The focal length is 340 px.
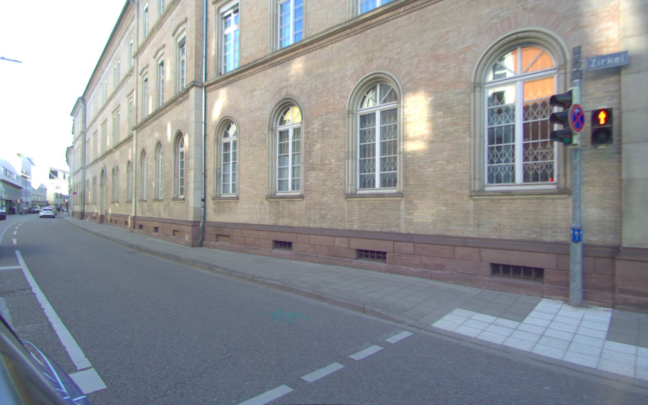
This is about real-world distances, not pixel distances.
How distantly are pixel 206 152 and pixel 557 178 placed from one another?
35.3 feet

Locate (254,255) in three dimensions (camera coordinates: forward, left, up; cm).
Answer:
(1022, 196, -159)

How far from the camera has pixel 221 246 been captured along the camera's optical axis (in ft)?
38.0

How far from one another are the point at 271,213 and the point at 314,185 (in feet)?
6.17

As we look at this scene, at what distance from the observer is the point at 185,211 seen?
13191mm

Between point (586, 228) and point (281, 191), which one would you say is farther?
point (281, 191)

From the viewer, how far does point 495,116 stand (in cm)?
665

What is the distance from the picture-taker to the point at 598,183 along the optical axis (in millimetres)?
5306

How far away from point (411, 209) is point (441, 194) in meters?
0.71

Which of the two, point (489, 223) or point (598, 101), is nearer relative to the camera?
point (598, 101)

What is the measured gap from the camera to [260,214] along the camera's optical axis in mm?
10514

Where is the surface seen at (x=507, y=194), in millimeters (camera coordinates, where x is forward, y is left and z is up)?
(6071, -3401, 117)

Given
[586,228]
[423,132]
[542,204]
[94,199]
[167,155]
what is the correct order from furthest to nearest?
[94,199] → [167,155] → [423,132] → [542,204] → [586,228]

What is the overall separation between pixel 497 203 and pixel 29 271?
10.4 meters

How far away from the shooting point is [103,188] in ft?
101

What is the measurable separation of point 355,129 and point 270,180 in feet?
10.6

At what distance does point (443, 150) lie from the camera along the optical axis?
270 inches

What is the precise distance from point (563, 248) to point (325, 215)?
5073mm

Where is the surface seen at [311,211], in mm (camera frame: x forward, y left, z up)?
(9166, 215, -276)

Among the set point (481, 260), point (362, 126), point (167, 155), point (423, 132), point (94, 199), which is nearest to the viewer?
point (481, 260)

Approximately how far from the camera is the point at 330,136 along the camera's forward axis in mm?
8717

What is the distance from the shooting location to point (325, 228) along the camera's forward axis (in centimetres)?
880

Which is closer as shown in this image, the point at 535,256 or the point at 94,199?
the point at 535,256
